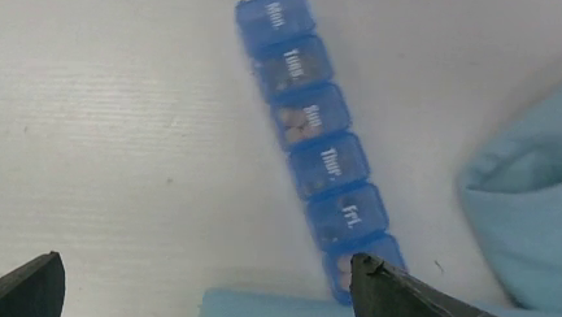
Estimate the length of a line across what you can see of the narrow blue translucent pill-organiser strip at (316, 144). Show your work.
Actual size ≈ 3.6 cm
Endpoints: (287, 155), (351, 132)
Size in pixels = √((351 − 287)² + (155 − 132)²) = 68 px
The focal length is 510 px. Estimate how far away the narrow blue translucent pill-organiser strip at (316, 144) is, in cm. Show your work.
Distance = focal length × actual size / size in pixels = 510 × 3.6 / 68 = 27.0 cm
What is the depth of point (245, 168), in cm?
28.4
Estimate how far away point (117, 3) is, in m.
0.290
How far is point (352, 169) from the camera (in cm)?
26.5
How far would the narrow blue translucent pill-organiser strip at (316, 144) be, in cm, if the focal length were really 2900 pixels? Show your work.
Distance = focal length × actual size / size in pixels = 2900 × 3.6 / 68 = 153.5 cm
